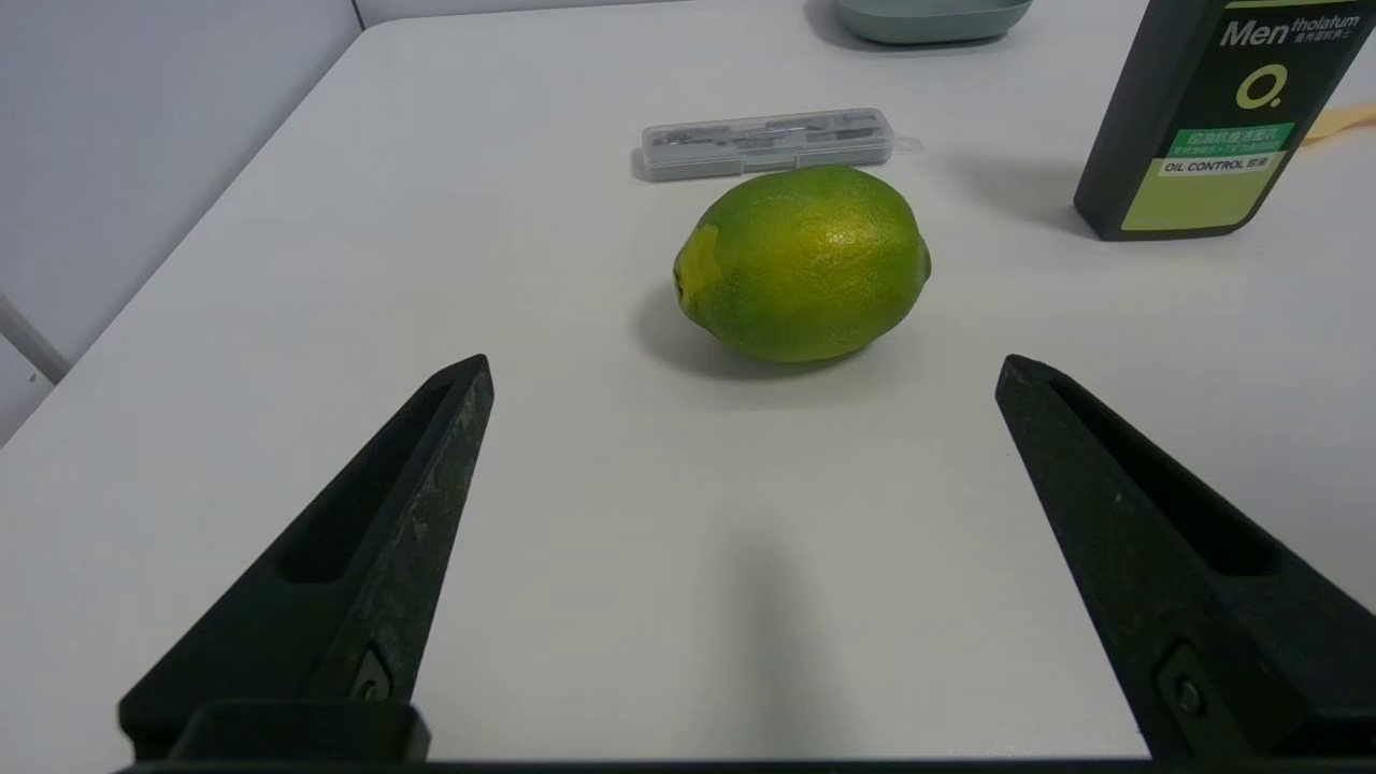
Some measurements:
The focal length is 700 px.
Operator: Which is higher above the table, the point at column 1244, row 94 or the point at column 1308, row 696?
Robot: The point at column 1308, row 696.
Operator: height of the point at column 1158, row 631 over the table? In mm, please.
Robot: Around 93 millimetres.
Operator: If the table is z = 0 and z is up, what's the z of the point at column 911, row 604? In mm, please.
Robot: Around 0 millimetres.
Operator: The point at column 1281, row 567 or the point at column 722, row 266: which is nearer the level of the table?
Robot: The point at column 722, row 266.
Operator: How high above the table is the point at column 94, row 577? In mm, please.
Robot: Around 0 millimetres.
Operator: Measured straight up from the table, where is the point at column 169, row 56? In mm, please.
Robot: Around 62 millimetres.
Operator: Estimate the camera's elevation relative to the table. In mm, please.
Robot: Around 175 millimetres.
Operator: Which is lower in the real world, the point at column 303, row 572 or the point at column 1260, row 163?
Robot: The point at column 1260, row 163.
